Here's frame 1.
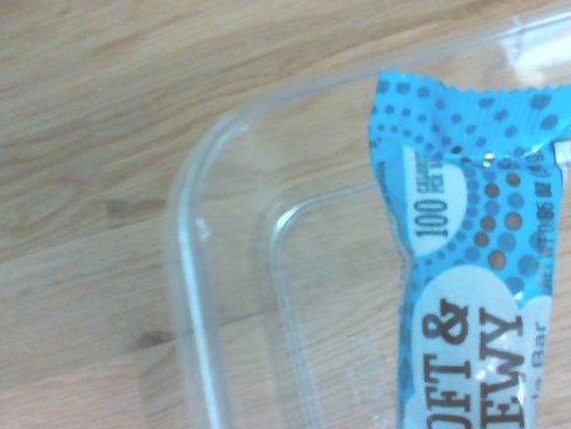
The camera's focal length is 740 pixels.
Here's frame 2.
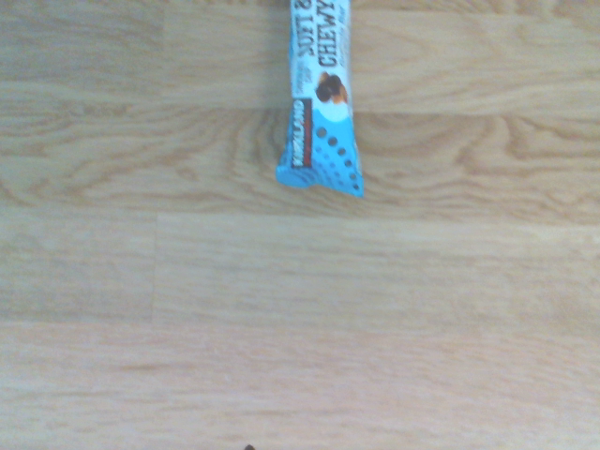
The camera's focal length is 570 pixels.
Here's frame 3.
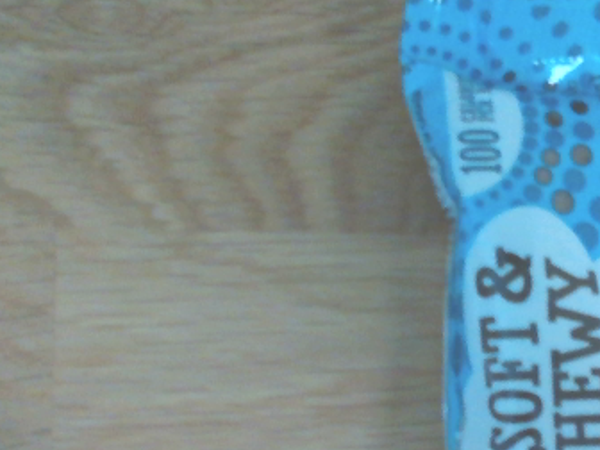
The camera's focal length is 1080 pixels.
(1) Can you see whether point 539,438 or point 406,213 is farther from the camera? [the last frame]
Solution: point 406,213
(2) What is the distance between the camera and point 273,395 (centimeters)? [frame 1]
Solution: about 28.7 cm
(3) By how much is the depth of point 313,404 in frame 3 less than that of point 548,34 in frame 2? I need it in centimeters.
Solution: 10.9 cm
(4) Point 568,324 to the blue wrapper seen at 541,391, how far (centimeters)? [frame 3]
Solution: about 1.1 cm
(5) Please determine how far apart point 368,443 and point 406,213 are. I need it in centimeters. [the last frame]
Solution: about 3.9 cm
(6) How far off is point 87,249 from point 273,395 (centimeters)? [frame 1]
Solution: about 9.8 cm
